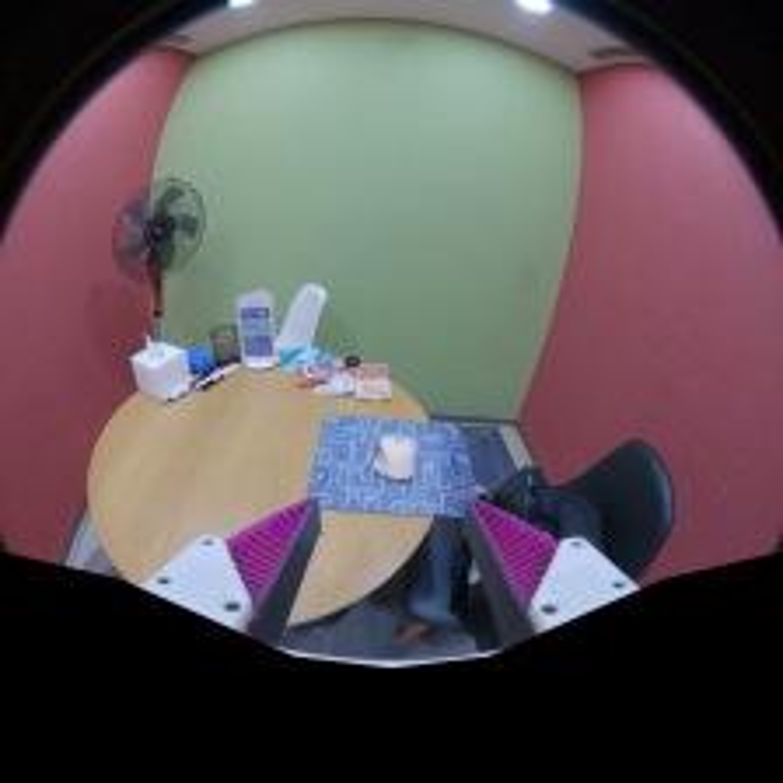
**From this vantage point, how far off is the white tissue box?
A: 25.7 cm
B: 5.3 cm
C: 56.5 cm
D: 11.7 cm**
C

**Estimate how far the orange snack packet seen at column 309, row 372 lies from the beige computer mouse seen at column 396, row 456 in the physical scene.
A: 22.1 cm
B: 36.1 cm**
B

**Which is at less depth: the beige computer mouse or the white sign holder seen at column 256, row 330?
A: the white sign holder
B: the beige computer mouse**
B

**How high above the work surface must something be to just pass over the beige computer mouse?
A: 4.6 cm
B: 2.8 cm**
A

